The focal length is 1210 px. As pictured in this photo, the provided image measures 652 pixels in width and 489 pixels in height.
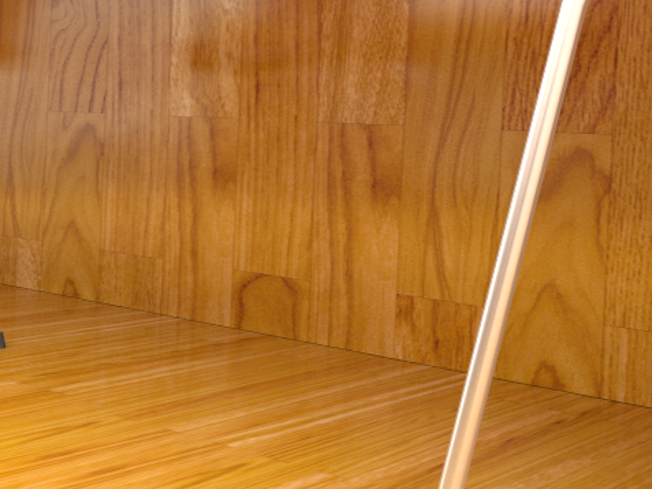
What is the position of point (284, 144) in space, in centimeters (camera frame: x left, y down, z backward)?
(5, -12, -144)

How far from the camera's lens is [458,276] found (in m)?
1.32

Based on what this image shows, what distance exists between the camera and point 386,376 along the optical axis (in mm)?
1276

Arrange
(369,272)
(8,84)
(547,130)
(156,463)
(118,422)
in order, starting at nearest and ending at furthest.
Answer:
1. (547,130)
2. (156,463)
3. (118,422)
4. (369,272)
5. (8,84)

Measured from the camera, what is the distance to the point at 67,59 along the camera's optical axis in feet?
5.41

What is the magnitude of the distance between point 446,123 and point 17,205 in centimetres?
71

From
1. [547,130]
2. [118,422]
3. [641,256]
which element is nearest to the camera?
[547,130]

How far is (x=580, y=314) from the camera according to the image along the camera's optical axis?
1241 mm

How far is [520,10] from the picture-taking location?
1.25m

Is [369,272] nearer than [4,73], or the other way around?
[369,272]

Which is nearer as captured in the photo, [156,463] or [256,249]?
[156,463]

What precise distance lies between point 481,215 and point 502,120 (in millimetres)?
101

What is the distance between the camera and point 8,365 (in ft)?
3.97

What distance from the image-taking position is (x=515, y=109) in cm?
126

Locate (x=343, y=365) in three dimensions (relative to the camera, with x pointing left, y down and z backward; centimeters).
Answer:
(-2, 13, -132)

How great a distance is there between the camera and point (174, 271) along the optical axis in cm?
155

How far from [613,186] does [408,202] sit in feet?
0.76

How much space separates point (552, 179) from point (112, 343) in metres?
0.51

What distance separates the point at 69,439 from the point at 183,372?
281 millimetres

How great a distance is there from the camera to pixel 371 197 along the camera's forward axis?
54.1 inches

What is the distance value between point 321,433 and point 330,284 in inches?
15.7

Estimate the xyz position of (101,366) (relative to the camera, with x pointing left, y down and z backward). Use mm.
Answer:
(228, 125, -1233)
